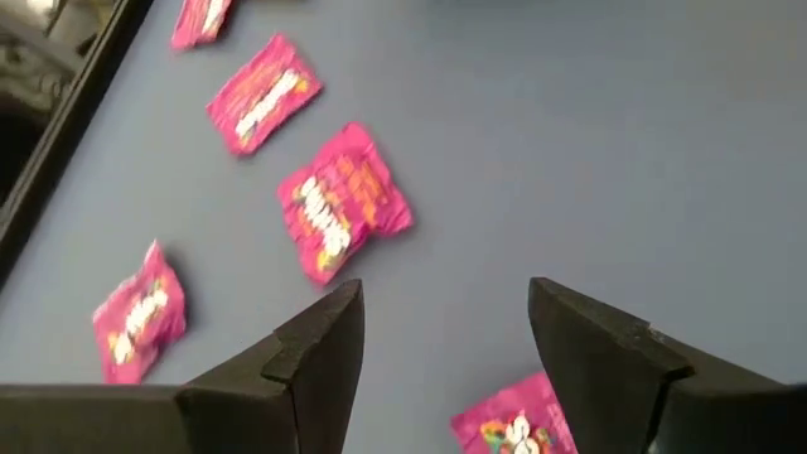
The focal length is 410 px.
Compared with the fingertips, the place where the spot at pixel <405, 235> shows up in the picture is higher.
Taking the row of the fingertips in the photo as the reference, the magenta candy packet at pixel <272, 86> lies above it.
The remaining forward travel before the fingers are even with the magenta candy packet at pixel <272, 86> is 21.6 centimeters.
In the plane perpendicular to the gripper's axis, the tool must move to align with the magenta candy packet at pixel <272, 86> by 10.8 centimeters to the left and 5.3 centimeters up.
